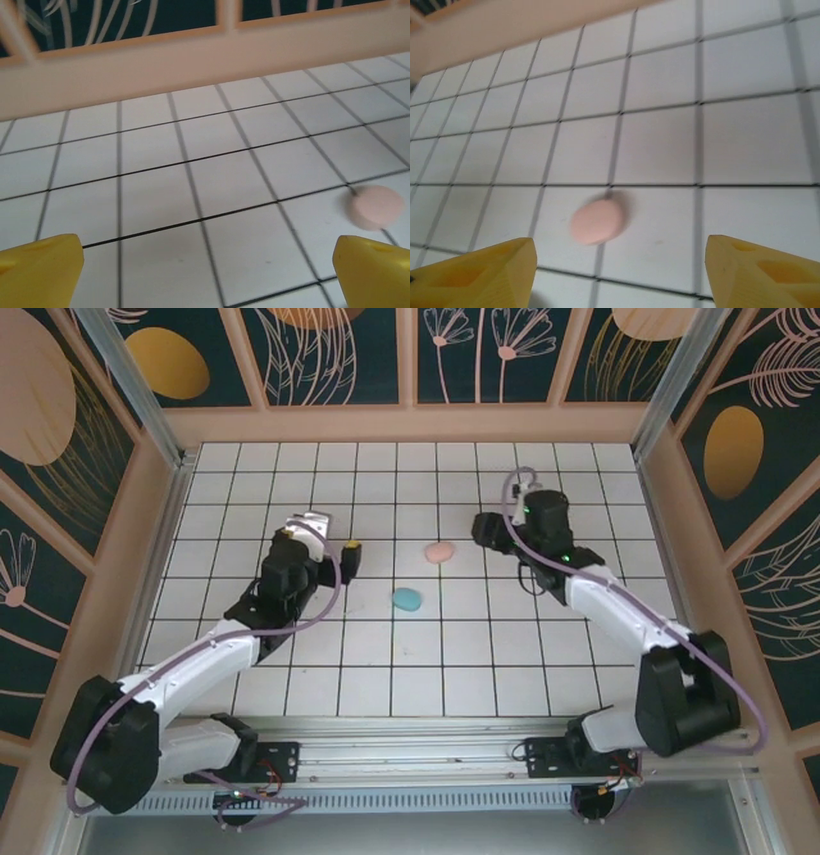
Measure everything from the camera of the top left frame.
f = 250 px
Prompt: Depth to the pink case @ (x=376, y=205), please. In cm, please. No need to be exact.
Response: The depth is 28 cm.

